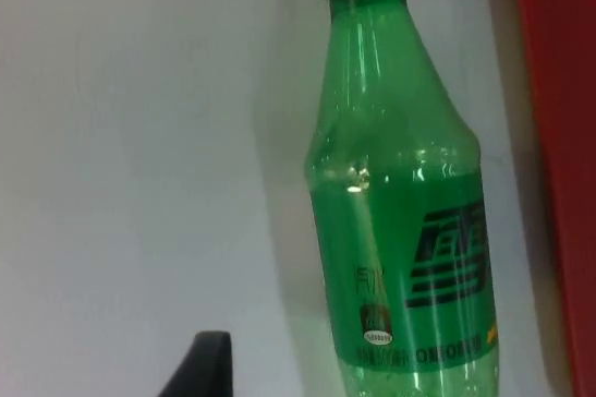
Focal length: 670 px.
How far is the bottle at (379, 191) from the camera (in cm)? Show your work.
Real size: about 5.4 cm
Opposite edges: (311, 198), (480, 182)
Apparent size = sqrt((480 - 311)^2 + (198 - 182)^2) = 170 px
Distance from the camera = focal length * real size / apparent size = 670 * 5.4 / 170 = 21.3 cm
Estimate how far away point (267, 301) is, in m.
0.26
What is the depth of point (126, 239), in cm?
24.3
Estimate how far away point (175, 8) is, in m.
0.24
